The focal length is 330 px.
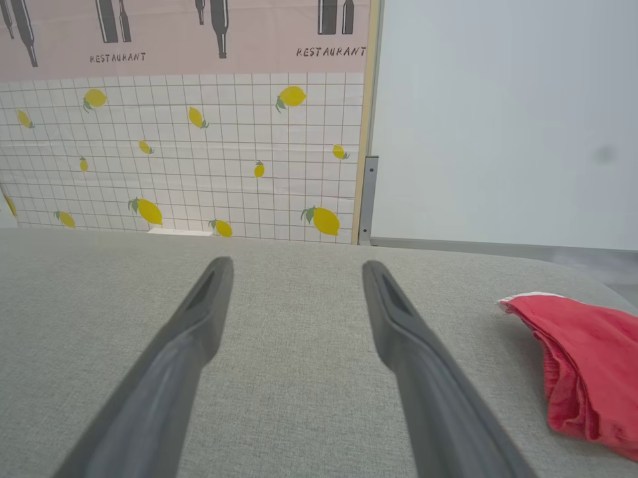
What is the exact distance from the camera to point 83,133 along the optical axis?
944 millimetres

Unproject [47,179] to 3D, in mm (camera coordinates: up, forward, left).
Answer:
(202, 1018, 915)

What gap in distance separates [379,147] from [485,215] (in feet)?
1.324

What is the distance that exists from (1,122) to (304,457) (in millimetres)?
1351

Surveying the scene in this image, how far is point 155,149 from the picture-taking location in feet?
3.122

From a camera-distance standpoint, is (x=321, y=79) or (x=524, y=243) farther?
(x=524, y=243)

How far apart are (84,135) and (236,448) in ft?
3.580

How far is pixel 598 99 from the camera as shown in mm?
935

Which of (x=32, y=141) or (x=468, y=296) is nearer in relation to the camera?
(x=468, y=296)

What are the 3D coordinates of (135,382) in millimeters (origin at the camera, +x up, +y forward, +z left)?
(-28, 62, 36)

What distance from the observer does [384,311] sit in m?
0.090

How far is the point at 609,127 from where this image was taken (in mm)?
963

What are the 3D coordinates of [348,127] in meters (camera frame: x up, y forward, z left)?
(0.296, 0.888, -0.079)

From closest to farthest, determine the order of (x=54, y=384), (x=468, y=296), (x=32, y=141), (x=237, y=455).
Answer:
(x=237, y=455), (x=54, y=384), (x=468, y=296), (x=32, y=141)

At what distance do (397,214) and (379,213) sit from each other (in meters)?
0.055

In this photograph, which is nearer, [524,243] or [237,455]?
[237,455]

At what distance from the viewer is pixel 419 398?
72 millimetres

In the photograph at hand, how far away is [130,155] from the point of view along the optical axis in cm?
96.4

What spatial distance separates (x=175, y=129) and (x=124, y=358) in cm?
81.3

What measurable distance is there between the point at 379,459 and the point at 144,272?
33.0cm

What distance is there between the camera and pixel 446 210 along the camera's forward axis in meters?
1.096

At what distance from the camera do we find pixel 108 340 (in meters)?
0.289

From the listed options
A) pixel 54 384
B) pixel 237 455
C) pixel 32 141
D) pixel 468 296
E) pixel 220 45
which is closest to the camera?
pixel 237 455
